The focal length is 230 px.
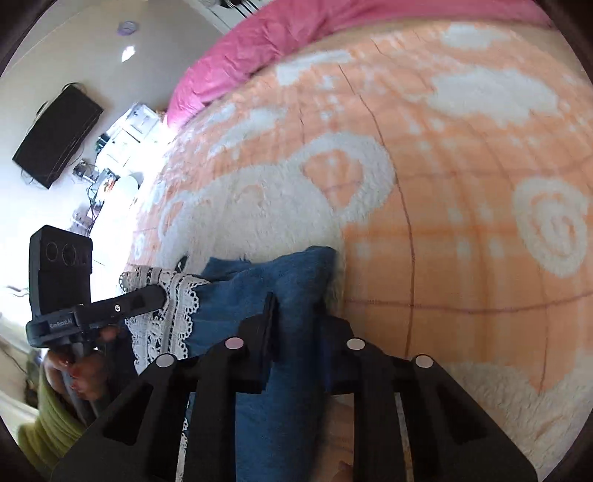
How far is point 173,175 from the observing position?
18.29 inches

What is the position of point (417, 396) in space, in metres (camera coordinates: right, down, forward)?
(0.040, 0.049, 0.053)

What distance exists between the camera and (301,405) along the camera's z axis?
8.7 cm

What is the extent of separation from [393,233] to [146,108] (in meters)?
1.905

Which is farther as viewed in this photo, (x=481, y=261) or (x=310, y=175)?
(x=310, y=175)

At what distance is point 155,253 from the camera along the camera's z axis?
335mm

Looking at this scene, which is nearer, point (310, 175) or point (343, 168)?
point (343, 168)

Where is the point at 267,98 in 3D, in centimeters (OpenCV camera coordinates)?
(-4.8, -26.2, 34.6)

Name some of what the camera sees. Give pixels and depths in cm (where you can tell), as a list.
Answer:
- pants [267, 282]: 12.6 cm
- lace hem [163, 326]
- wall TV [56, 137]

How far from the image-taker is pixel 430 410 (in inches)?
1.75

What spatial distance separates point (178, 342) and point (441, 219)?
0.621ft

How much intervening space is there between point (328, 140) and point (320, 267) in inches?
5.26

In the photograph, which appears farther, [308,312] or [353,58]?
[353,58]

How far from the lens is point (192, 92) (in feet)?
2.134

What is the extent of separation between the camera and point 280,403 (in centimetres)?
8.8

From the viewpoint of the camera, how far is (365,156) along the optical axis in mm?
163

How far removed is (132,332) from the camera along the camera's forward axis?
151mm

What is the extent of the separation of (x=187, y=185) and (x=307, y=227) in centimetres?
30.3
